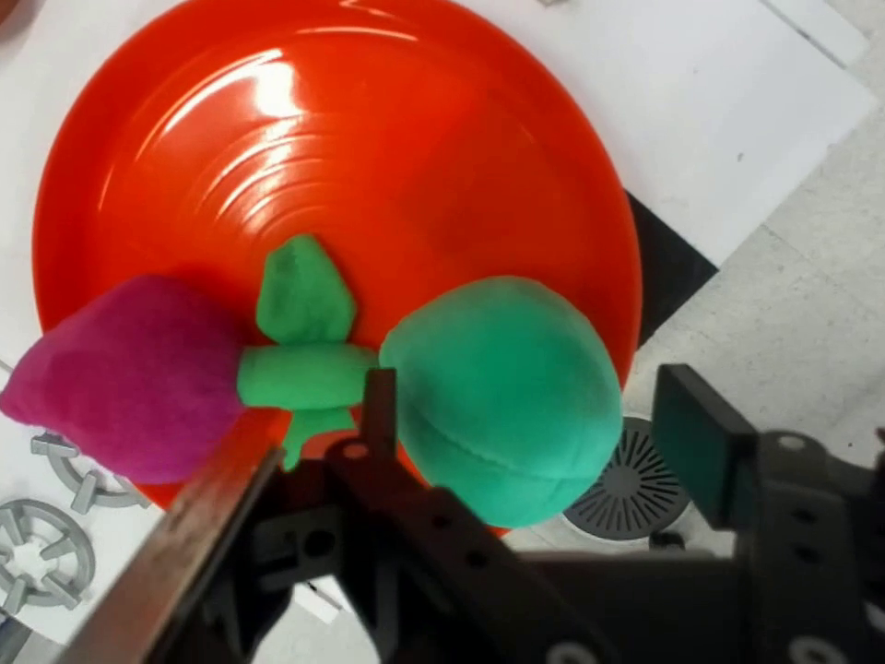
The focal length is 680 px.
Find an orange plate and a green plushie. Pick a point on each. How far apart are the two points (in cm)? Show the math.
Orange plate: pixel (353, 121), depth: about 20.0 cm
Green plushie: pixel (509, 393), depth: about 15.8 cm
Offset in the image plane: about 8.6 cm
Depth offset = 20.0 - 15.8 = 4.2 cm
Straight-line distance = sqrt(offset in the image plane^2 + depth offset^2) = sqrt(8.6^2 + 4.2^2) = 9.6 cm
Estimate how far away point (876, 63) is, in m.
0.886
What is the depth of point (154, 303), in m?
0.197
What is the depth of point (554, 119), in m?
0.182
